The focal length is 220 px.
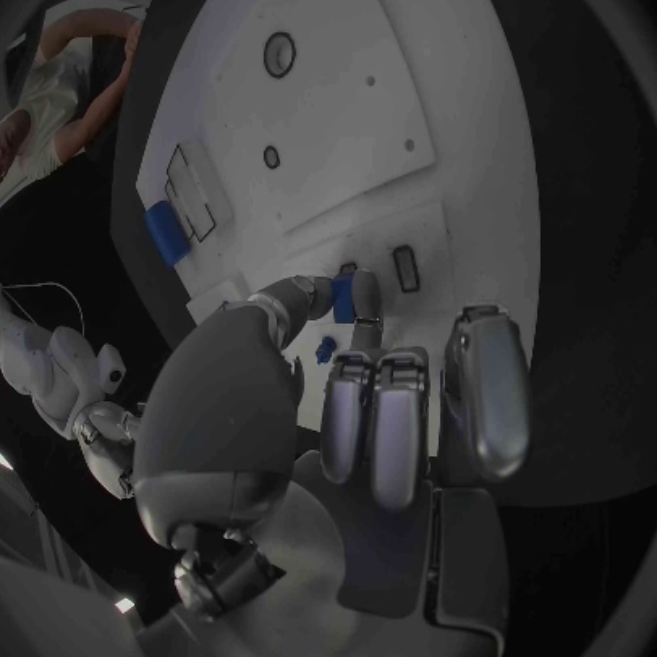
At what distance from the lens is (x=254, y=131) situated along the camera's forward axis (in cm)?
11.3

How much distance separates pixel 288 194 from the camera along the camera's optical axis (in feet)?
0.42

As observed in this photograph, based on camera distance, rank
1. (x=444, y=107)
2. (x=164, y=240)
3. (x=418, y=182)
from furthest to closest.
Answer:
(x=164, y=240), (x=418, y=182), (x=444, y=107)

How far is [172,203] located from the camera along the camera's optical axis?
0.18 meters

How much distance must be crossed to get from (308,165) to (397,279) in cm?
7.5

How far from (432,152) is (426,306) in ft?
0.23

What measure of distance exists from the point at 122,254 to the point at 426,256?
2.222ft

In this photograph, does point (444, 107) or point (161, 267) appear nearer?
point (444, 107)

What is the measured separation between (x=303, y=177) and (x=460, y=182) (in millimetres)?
88

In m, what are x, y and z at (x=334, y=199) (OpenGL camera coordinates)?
(0.004, 0.060, -0.119)

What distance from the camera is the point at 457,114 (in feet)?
0.24

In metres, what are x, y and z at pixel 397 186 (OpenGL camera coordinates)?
(0.038, 0.062, -0.107)

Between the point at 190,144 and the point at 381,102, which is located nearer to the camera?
the point at 381,102

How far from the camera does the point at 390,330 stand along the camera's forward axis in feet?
0.52

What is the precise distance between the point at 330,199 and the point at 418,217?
1.96 inches

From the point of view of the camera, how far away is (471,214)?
0.313 ft

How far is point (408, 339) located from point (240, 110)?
0.570 feet

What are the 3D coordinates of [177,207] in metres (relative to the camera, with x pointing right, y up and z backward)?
(-0.158, 0.102, -0.182)

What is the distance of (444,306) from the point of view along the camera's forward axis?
4.76 inches

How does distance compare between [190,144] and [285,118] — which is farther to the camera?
[190,144]

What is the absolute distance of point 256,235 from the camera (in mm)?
170

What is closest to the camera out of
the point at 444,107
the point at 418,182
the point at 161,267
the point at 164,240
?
the point at 444,107

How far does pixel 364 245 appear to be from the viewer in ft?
0.41
